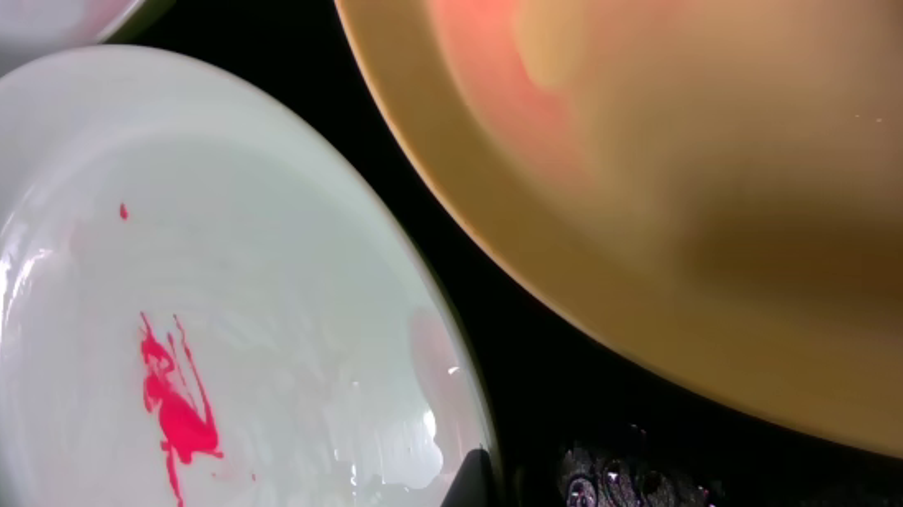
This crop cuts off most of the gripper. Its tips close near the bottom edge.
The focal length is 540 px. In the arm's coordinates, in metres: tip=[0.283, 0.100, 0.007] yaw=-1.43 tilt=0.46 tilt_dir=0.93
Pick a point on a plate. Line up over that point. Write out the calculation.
Plate: pixel (226, 428)
Spot straight below the gripper: (505, 465)
Error right in the image: about -0.068 m
Error up in the image: about 0.000 m
Image right, in the arm's axes = (cos(yaw), sin(yaw)) = (cos(-1.43), sin(-1.43)) = (0.140, -0.990)
Image up, in the arm's axes = (-sin(yaw), cos(yaw)) = (0.990, 0.140)
Move = error right * image right + error up * image up = -0.068 * (0.140, -0.990) + 0.000 * (0.990, 0.140) = (-0.010, 0.067) m
Goal = tip + move = (0.283, 0.100) + (-0.010, 0.067) = (0.273, 0.167) m
Distance to move = sqrt((-0.010)^2 + 0.067^2) = 0.068 m
Lined up before moving (within 0.02 m)? 0.068 >= 0.02, so no
